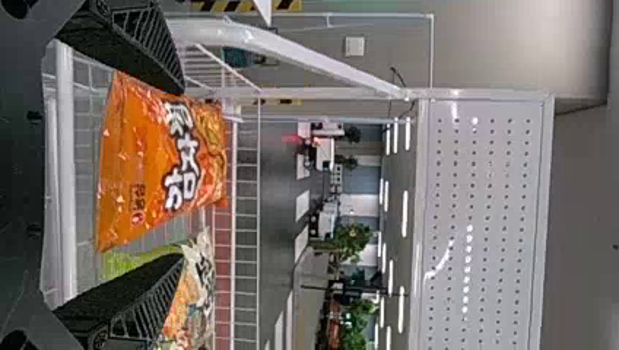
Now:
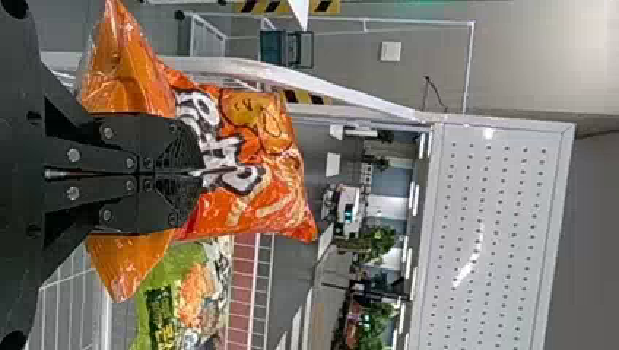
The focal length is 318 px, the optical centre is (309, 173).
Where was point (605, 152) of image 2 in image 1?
[557, 134]
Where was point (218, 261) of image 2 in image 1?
[200, 264]
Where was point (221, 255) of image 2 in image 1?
[202, 258]
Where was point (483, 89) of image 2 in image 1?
[446, 80]
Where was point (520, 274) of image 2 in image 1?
[514, 248]
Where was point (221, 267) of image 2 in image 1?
[203, 271]
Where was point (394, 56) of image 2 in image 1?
[358, 51]
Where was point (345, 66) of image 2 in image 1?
hidden
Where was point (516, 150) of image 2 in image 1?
[501, 122]
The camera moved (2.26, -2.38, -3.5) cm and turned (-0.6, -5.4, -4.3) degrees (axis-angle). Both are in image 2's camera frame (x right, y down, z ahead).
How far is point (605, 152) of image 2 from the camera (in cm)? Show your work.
Match in image 1: (557, 134)
Lens distortion: small
With the camera's turn undone = (557, 134) rotated by (0.6, 5.4, 4.3) degrees = (612, 149)
Shift in x = 612 − 605 = 7 px, too small to triangulate
Depth by eye ≈ 216.9 cm
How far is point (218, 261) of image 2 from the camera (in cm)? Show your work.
Match in image 1: (200, 264)
Lens distortion: small
With the camera's turn undone = (200, 264) rotated by (0.6, 5.4, 4.3) degrees = (227, 251)
Shift in y = 251 − 261 = -10 px
Pixels from centre = 251 − 173 = 78 px
Depth = (focal length × move down − pixels from centre × move ahead) ÷ shift = (318 × (-2.38) − 78 × (-3.5)) ÷ (-10) = (-756.84 − (-273)) ÷ (-10) = -483.84 ÷ (-10) = 48.4 cm
